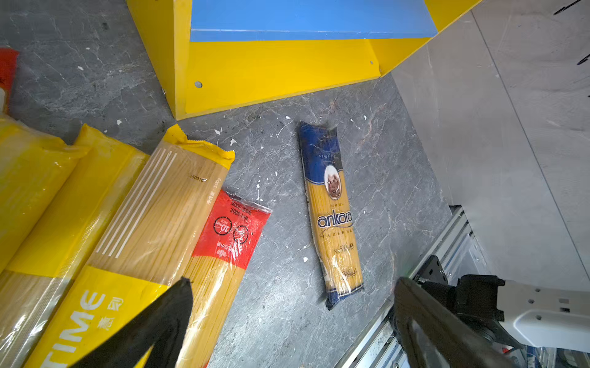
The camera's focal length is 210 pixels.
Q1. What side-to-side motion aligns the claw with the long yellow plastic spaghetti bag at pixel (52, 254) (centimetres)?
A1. left by 20.5

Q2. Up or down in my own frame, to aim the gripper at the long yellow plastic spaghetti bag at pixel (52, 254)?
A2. down

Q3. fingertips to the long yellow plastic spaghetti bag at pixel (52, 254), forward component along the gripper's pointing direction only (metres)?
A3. 0.070

